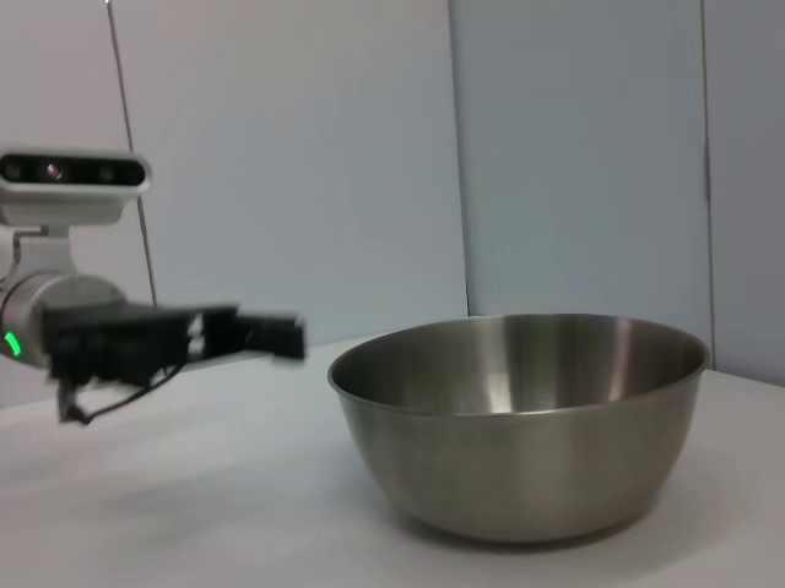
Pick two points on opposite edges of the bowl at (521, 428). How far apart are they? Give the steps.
Real span ≈ 17.7 cm
Edges: (351, 428), (687, 428)
Span in the image = 687 - 351 = 336 px
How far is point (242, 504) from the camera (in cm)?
49.4
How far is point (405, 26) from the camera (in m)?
0.94
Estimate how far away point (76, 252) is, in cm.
81.2
